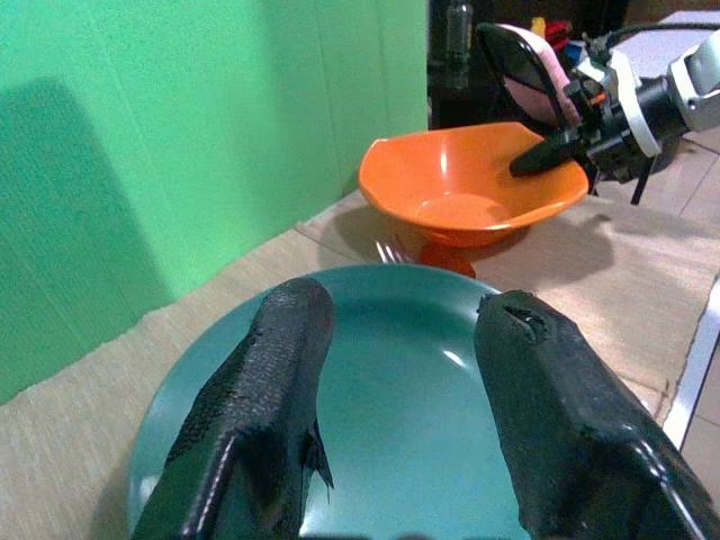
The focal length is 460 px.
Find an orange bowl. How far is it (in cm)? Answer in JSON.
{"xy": [443, 180], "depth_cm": 47.2}
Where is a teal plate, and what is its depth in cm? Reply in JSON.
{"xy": [406, 422], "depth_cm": 25.8}
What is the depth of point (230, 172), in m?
0.38
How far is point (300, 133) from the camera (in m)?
0.42
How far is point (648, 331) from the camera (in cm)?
30.7
